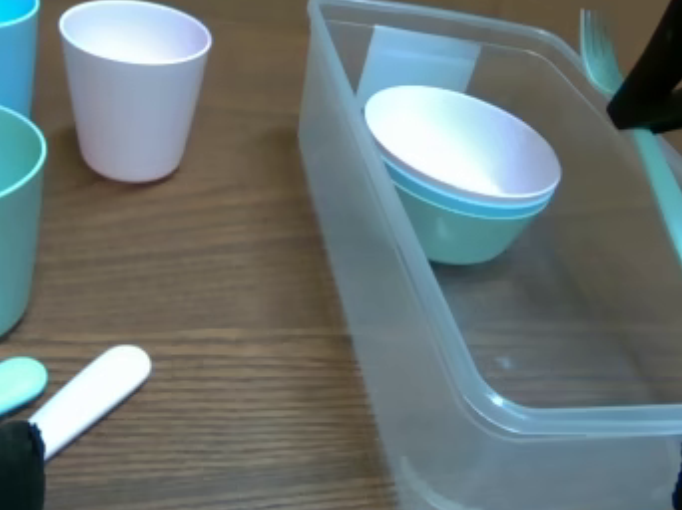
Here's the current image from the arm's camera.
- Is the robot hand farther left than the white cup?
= No
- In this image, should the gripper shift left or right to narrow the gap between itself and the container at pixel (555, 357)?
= right
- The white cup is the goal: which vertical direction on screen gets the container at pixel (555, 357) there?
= up
